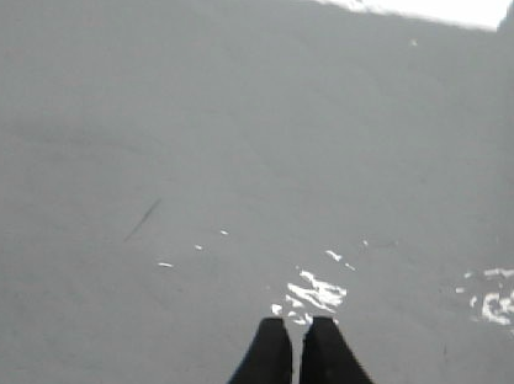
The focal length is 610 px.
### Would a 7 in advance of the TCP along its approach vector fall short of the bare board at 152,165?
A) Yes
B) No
B

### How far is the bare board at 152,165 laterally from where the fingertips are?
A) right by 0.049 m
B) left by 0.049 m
B

